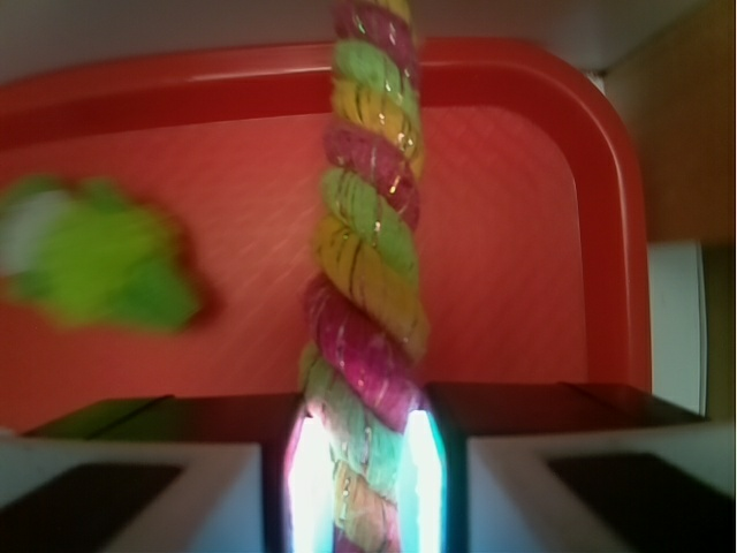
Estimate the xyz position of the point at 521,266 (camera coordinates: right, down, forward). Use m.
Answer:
(0.066, -0.006, 0.144)

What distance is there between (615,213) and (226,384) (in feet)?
0.514

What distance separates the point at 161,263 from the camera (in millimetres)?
113

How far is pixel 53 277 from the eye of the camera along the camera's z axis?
0.338 ft

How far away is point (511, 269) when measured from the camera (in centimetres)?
14.4

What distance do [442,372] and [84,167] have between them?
0.150m

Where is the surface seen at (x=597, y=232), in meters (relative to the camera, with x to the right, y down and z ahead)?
(0.095, -0.019, 0.141)

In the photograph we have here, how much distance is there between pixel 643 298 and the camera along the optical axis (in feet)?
0.444

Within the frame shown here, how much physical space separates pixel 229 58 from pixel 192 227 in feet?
0.187

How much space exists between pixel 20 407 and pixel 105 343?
46mm

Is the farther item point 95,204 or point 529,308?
point 529,308

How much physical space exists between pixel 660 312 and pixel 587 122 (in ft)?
0.288

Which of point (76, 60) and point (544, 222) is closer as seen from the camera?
point (76, 60)

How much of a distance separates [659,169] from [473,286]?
0.082 m

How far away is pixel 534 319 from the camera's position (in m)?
0.146

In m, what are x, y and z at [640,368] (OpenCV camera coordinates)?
(0.110, 0.032, 0.136)

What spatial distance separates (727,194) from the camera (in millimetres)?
107

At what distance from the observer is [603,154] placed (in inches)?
5.28

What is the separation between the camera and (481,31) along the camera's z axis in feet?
0.403

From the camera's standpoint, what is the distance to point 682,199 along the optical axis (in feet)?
0.407
